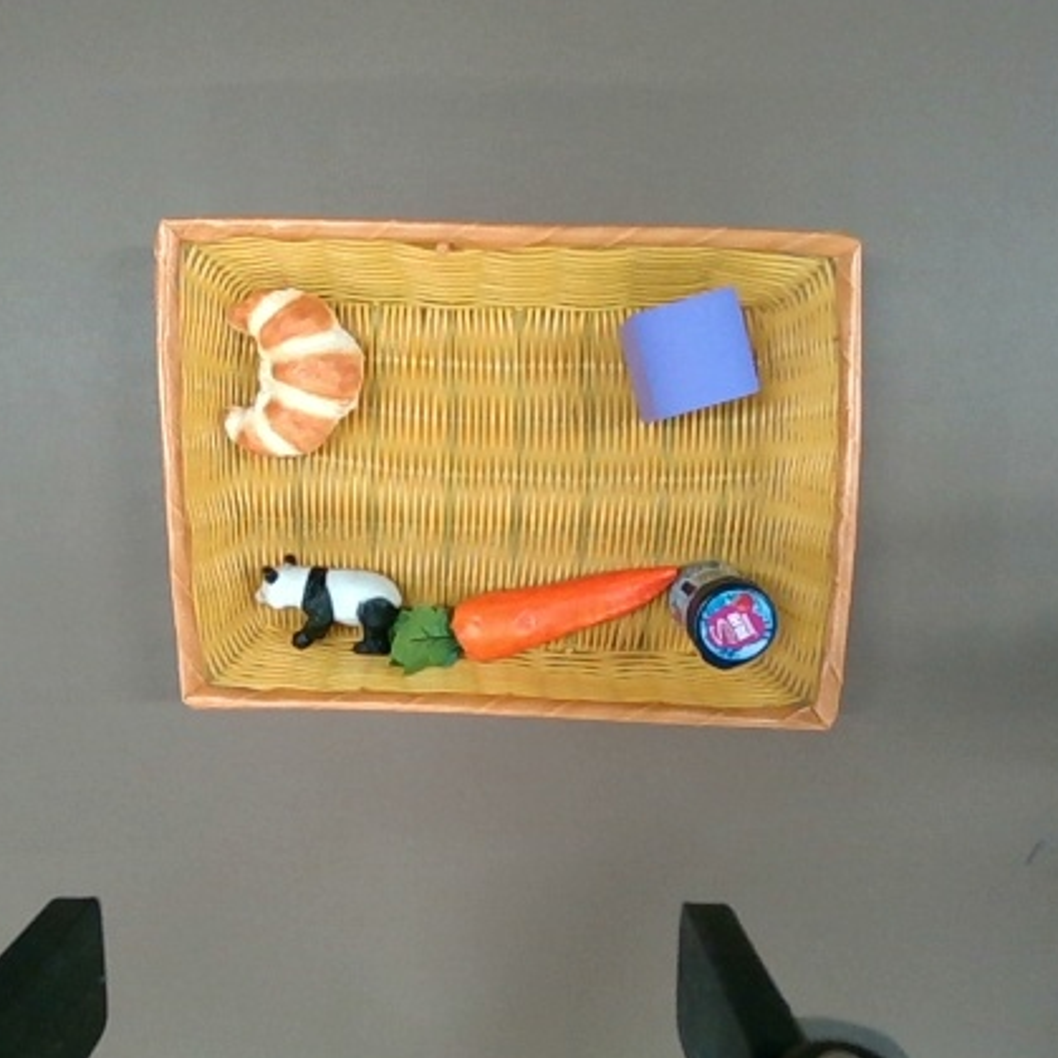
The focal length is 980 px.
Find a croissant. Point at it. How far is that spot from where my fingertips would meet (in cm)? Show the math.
Where the fingertips would meet: at (391, 961), depth ≈ 16.4 cm
Croissant: at (311, 364), depth ≈ 57.3 cm
Ahead = object depth - fingertip depth = 57.3 - 16.4 = 40.9 cm
Right of the fingertips ≈ -7.2 cm
Down from the fingertips ≈ -19.5 cm
Straight-line distance = √(ahead² + right² + down²) = √(40.9² + (-7.2)² + (-19.5)²) = 45.9 cm
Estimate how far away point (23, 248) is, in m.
0.62
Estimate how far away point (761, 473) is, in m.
0.61
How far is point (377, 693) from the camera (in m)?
0.60
